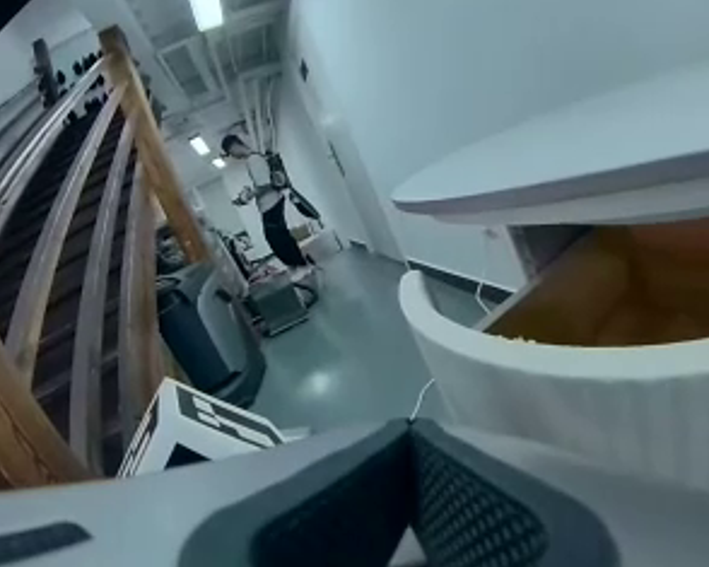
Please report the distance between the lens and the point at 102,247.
3.4 feet
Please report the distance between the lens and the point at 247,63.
11.3 feet
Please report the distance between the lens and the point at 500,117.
3.3 feet
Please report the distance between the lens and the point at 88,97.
15.6 feet
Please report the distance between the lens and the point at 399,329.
6.5 feet
